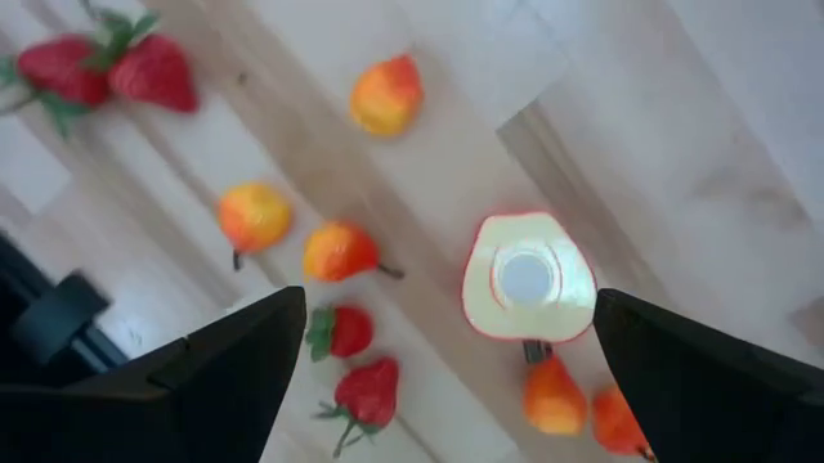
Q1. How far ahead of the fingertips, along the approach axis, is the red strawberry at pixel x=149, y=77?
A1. 0.087 metres along the approach axis.

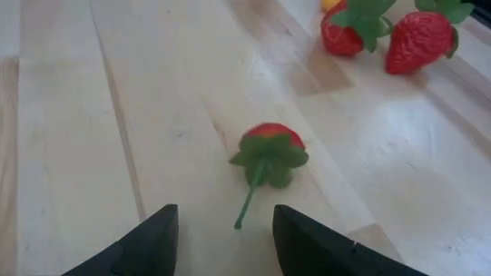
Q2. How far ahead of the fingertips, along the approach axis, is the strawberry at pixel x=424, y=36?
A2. 0.078 metres along the approach axis.

